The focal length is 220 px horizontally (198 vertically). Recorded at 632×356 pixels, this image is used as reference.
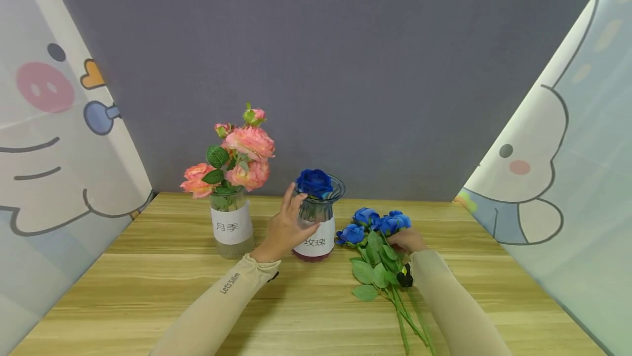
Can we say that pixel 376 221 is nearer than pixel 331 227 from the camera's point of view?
No

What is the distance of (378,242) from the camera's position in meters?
0.552

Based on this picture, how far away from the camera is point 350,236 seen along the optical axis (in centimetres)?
55.1

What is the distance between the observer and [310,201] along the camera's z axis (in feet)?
1.328

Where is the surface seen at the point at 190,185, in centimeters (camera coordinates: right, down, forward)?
(-21.9, 1.4, 38.2)

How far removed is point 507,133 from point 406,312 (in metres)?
0.574

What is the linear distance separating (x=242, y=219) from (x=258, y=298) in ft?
0.584

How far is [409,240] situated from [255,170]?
14.31 inches

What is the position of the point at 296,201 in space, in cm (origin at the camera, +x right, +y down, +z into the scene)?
(-3.8, 4.6, 38.8)

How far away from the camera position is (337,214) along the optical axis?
26.09 inches

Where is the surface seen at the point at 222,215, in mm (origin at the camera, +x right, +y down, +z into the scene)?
(-192, 82, 445)

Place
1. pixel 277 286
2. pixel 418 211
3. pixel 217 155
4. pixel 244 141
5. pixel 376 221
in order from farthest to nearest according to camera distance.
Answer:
pixel 418 211
pixel 376 221
pixel 277 286
pixel 217 155
pixel 244 141

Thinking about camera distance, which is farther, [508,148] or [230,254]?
[508,148]

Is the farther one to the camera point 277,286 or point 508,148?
point 508,148

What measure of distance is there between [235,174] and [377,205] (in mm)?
525

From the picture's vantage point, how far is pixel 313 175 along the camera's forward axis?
40.7cm

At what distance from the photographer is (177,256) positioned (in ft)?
1.640

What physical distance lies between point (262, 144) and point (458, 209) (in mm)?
711

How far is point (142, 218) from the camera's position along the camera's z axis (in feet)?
1.920

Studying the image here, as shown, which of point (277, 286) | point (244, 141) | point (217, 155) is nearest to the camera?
point (244, 141)

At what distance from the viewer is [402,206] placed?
2.462ft

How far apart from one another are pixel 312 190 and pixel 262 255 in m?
0.150

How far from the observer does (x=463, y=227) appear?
677 mm
